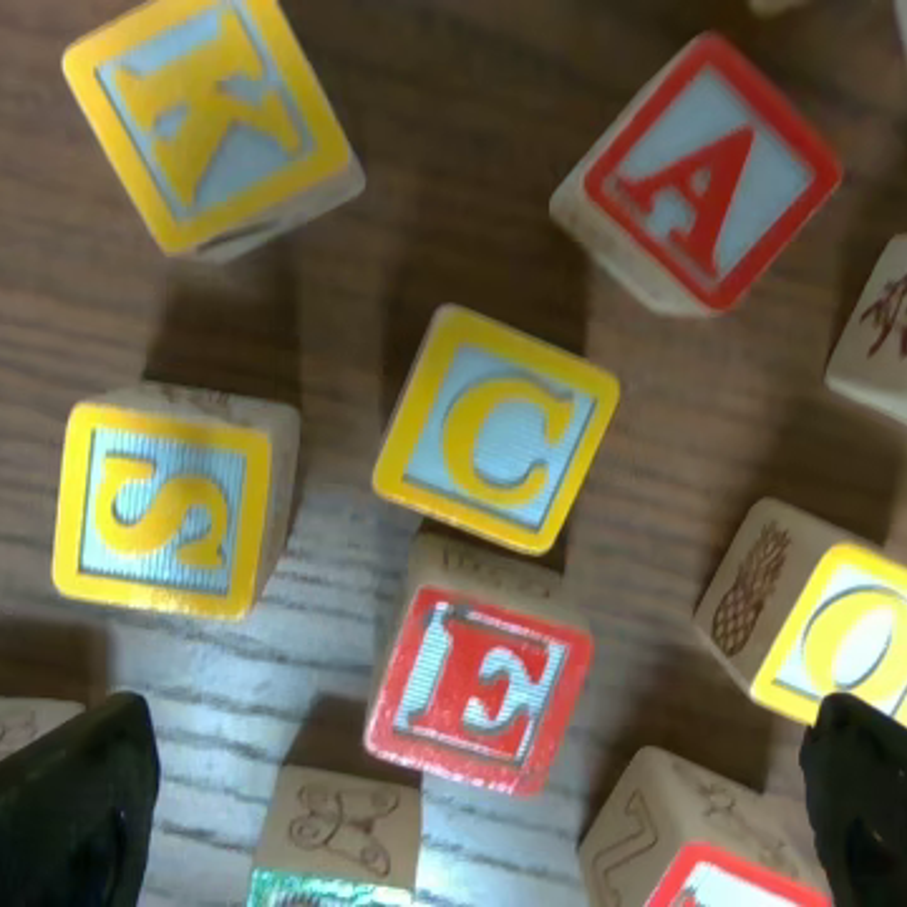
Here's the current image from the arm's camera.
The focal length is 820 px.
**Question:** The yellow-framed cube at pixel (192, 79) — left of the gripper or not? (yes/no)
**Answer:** yes

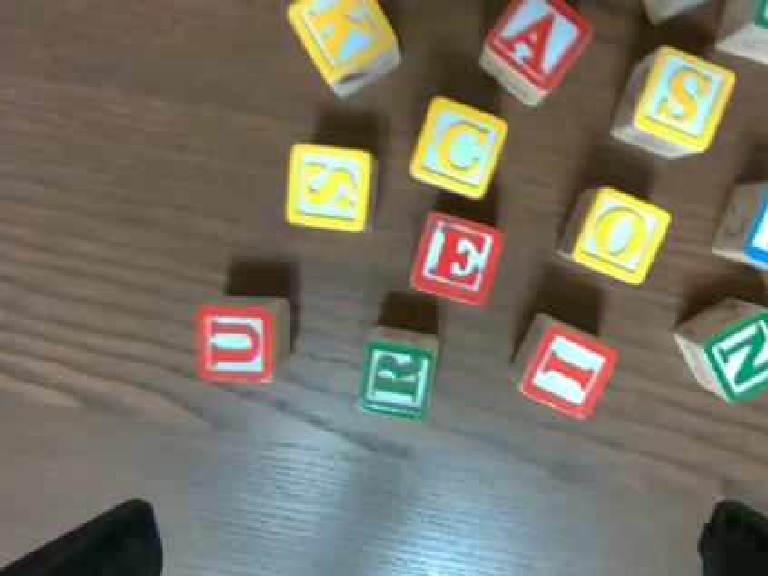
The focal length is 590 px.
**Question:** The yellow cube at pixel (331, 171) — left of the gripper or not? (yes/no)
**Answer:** yes

